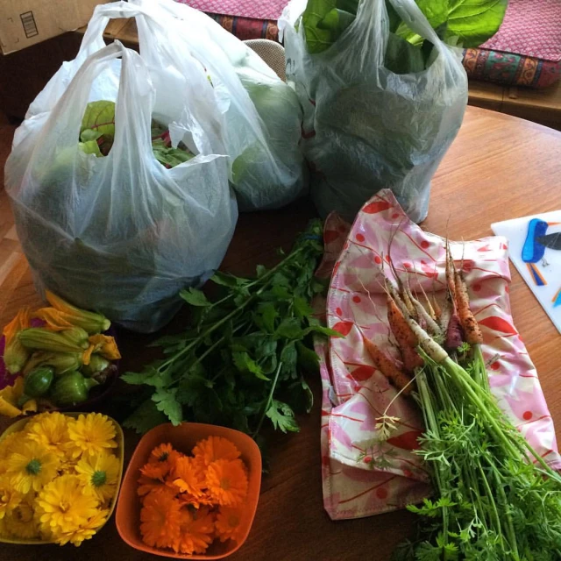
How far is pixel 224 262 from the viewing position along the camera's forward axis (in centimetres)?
77

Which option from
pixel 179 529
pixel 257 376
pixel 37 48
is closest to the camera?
pixel 179 529

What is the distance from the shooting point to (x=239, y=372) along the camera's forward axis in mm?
595

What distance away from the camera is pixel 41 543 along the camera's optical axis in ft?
1.58

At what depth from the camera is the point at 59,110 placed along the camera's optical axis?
21.9 inches

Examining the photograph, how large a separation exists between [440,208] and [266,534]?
22.0 inches

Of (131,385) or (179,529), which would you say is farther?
(131,385)

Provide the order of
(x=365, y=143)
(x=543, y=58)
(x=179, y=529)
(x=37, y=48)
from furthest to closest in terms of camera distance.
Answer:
(x=37, y=48)
(x=543, y=58)
(x=365, y=143)
(x=179, y=529)

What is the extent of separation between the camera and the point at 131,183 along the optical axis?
1.86 feet

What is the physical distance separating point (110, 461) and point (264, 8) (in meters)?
1.36

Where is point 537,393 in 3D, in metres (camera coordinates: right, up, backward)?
(0.31, -0.13, -0.62)

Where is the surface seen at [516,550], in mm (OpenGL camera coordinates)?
(214, -245, -472)

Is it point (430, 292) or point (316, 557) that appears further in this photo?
point (430, 292)

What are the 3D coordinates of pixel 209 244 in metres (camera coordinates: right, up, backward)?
(-0.09, 0.05, -0.67)

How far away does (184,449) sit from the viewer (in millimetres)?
560

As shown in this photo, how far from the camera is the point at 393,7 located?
62cm

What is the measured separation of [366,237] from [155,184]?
0.31m

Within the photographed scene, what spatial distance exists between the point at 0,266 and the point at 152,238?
3.71ft

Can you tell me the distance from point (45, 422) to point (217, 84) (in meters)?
0.45

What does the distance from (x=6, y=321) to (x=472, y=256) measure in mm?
651

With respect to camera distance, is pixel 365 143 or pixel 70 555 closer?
pixel 70 555

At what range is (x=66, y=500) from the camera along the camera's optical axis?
0.48 m

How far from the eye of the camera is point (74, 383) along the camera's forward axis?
56cm
